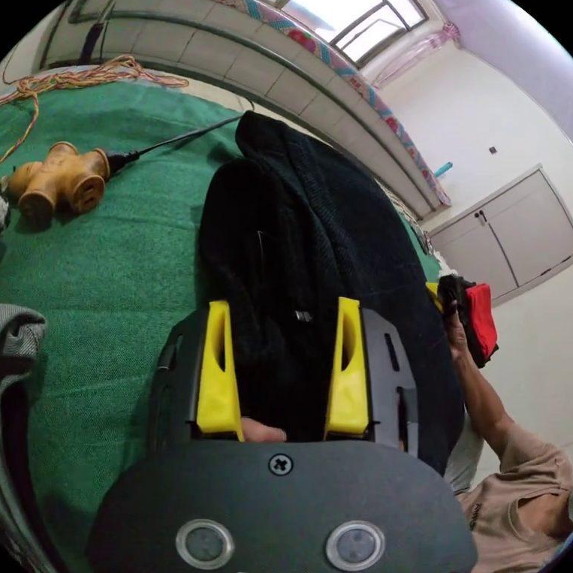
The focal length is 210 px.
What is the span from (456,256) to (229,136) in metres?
3.084

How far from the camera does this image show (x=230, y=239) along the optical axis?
0.210m

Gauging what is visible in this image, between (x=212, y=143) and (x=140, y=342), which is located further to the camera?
(x=212, y=143)

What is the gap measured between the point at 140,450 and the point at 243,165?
0.889 feet

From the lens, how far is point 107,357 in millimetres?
114

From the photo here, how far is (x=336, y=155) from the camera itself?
33.9 cm

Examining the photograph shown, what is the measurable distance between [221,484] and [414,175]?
96.53 inches

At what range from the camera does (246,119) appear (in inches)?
10.76

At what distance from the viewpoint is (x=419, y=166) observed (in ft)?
5.324

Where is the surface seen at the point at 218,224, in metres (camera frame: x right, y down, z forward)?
(-0.070, -0.064, 0.207)

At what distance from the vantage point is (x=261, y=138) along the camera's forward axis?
0.265 meters

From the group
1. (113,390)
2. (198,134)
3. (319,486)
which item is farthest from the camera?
(198,134)

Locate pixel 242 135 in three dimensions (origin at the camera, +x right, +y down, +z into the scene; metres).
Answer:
(-0.067, -0.230, 0.274)

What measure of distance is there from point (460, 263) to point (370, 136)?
2.108 metres

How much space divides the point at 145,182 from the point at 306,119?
50.78 inches

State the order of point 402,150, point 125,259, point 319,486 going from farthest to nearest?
point 402,150 → point 125,259 → point 319,486

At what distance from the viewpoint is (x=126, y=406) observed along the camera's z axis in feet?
0.352

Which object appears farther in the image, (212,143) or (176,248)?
(212,143)

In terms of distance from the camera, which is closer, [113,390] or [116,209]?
[113,390]

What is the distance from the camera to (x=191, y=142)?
267 mm

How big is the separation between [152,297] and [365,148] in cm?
176.0

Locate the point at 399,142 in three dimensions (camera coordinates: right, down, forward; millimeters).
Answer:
(884, -1167, 1332)

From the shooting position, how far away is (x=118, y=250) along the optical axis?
0.497 feet
